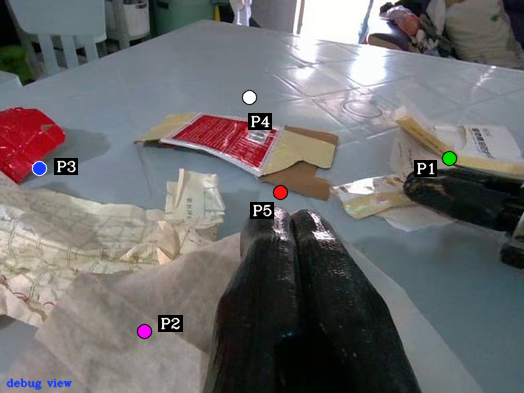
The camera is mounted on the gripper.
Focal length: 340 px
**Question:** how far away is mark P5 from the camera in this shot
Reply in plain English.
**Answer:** Seen from the camera, mark P5 lies at a depth of 26.1 cm.

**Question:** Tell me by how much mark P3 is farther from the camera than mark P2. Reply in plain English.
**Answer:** How much farther mark P3 is than mark P2 from the camera: 15.7 cm.

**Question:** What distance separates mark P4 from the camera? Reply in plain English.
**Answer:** The range from the camera to mark P4 is 41.9 cm.

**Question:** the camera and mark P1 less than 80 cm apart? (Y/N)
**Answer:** Y

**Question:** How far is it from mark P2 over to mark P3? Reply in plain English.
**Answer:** distance from mark P2 to mark P3 is roughly 21.8 cm

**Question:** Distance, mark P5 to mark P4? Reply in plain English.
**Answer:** distance from mark P5 to mark P4 is roughly 20.2 cm

